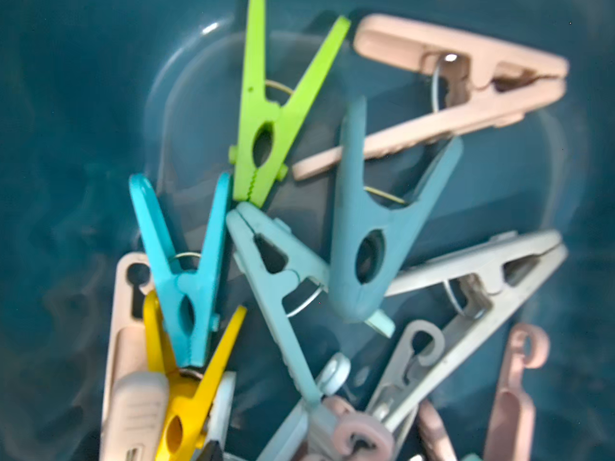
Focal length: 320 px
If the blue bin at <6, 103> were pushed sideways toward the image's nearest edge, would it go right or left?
left

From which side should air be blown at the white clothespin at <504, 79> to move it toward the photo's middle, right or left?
right

